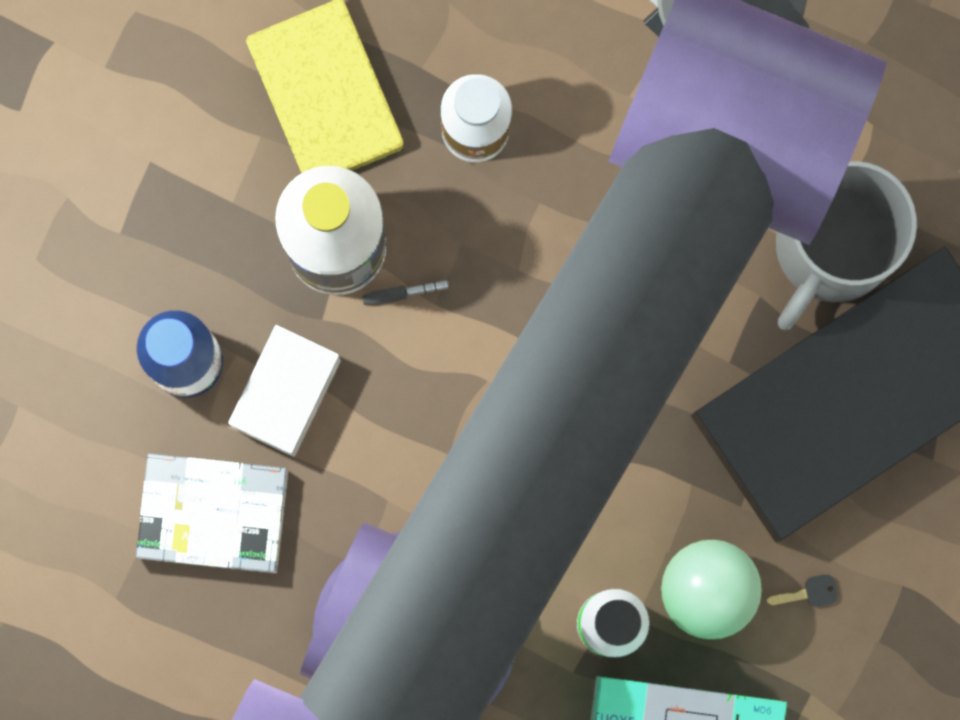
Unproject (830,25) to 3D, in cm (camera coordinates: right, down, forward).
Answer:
(24.3, -23.1, 227.6)

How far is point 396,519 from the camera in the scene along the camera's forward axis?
224.4cm

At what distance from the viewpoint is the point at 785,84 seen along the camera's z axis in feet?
5.475

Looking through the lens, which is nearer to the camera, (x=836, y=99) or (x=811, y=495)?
(x=836, y=99)

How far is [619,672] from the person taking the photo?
223.6 cm

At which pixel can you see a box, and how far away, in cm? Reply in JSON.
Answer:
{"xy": [844, 400], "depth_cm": 221.2}

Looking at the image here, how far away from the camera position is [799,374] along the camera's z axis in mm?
2213

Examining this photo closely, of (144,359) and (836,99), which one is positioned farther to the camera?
(144,359)

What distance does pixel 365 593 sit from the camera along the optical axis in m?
1.619

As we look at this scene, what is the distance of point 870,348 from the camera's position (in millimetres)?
2215

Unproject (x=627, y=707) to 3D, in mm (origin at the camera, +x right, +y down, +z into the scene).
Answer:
(97, 228, 2159)

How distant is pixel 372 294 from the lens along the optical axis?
2.248 m

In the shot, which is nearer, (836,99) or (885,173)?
(836,99)

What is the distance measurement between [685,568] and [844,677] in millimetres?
145

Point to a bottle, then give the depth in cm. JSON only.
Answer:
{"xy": [476, 118], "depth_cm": 215.0}

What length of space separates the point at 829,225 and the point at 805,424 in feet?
0.480

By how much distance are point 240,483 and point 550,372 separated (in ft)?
2.040

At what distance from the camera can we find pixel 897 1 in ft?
7.474

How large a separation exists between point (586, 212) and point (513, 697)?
0.336m
